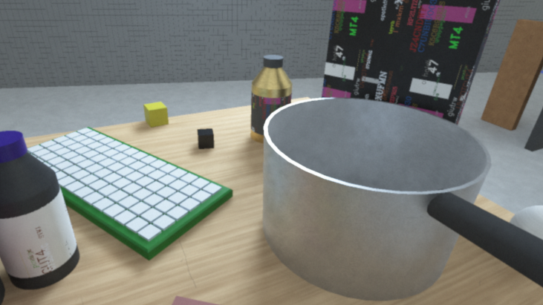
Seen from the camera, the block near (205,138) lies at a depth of 517mm.
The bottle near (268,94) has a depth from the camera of 511mm.
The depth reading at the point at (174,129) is 583mm.
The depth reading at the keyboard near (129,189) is 393mm.
